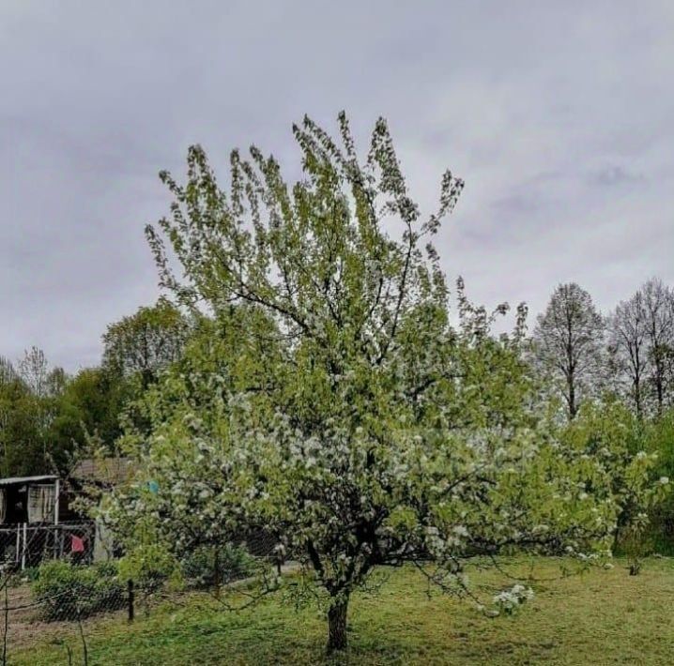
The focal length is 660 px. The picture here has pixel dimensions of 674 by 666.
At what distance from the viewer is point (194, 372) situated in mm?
5184

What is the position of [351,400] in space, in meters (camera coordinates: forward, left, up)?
(4.33, -0.10, -0.44)

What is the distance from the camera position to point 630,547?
1133 centimetres

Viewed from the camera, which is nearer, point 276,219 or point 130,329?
point 276,219

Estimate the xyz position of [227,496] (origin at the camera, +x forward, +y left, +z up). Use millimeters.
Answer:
(4152, 690, -1033)

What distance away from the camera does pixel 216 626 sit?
6.72 metres

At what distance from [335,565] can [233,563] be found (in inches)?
218

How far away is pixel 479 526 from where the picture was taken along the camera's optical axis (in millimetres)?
4238

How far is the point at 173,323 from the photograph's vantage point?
5582 mm

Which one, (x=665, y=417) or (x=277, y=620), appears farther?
(x=665, y=417)

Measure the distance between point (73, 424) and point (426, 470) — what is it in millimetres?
22241

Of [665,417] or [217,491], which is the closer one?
[217,491]

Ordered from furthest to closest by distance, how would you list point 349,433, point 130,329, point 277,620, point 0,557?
point 130,329
point 0,557
point 277,620
point 349,433

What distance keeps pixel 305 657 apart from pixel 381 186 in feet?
12.7

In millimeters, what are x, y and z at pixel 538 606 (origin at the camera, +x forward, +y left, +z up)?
(7434, -2273, -3089)

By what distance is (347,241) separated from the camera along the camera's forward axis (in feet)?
17.2

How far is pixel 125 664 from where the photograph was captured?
210 inches

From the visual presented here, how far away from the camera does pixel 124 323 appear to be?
2606 centimetres

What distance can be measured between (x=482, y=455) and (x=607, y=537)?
94 centimetres

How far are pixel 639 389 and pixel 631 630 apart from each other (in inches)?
537

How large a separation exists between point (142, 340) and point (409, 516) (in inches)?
906

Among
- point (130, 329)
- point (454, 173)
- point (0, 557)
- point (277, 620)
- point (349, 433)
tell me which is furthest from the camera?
point (130, 329)

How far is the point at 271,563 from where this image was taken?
6062 millimetres
